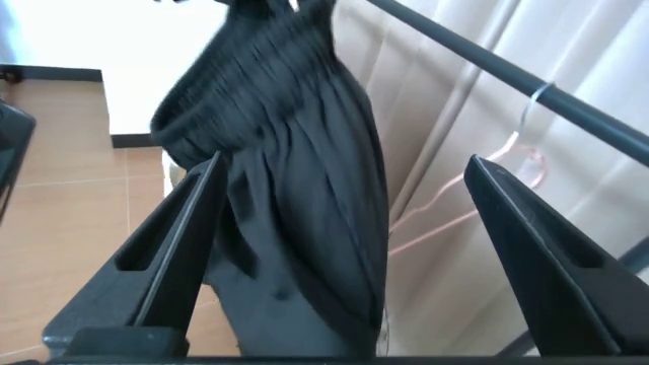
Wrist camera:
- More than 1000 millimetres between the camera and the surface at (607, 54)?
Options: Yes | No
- No
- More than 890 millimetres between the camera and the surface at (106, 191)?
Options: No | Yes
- Yes
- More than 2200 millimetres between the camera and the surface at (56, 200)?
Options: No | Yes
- No
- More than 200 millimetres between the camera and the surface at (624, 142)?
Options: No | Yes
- Yes
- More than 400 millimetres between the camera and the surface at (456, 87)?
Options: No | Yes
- Yes
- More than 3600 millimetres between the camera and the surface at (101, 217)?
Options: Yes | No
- No
